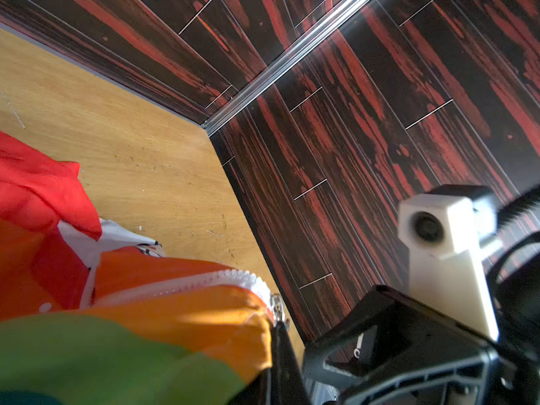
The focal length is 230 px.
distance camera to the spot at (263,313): 0.090 metres
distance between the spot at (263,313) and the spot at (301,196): 0.598 metres
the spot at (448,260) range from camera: 0.138 metres
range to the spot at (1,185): 0.180 metres
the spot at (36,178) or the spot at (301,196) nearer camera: The spot at (36,178)
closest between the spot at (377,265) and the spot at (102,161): The spot at (102,161)
